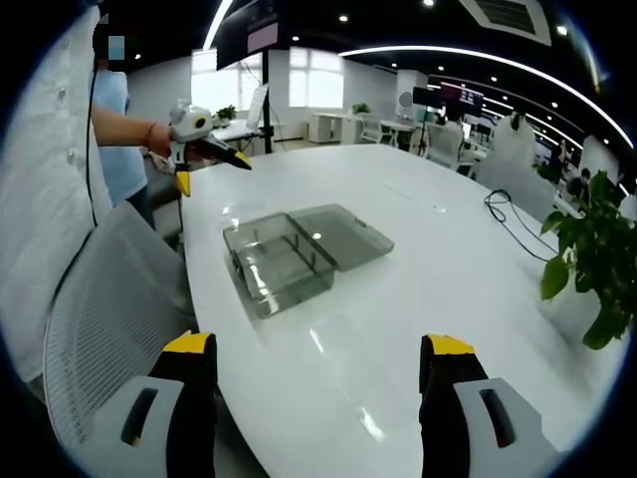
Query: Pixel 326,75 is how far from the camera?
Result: roughly 408.4 cm
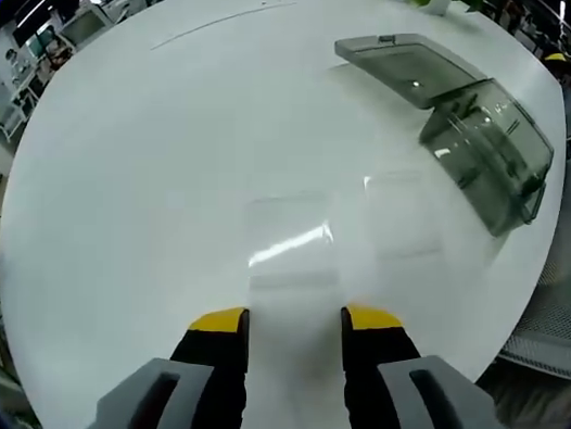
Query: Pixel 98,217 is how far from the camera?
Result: roughly 14.9 cm
